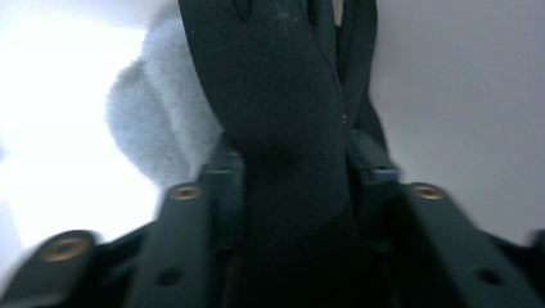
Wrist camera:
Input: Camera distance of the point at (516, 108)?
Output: About 22.3 cm.
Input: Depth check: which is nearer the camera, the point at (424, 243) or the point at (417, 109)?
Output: The point at (424, 243).
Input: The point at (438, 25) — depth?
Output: About 22.5 cm.
